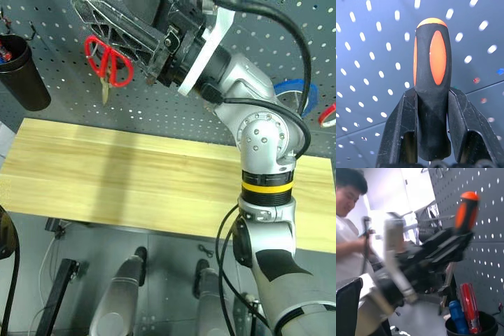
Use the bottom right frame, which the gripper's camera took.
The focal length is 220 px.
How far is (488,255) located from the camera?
378 millimetres

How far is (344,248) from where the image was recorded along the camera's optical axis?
0.956 m

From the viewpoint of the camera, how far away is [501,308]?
38.3 cm

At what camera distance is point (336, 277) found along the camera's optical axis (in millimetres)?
965

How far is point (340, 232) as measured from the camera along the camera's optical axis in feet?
3.250

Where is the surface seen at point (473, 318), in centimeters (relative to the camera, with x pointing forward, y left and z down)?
(36.1, -8.8, 10.9)

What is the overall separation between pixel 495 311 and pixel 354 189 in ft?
2.700

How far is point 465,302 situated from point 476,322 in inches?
1.49

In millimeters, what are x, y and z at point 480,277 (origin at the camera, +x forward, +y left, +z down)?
(436, -120, 50)

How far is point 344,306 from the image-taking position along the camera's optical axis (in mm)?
78

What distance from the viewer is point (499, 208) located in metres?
0.320

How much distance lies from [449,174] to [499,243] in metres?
0.218

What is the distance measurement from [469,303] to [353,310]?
299 mm

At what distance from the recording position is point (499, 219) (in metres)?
0.327

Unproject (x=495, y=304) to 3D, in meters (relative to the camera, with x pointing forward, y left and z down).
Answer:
(0.403, -0.139, 0.096)

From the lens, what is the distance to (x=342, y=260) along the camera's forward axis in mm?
972
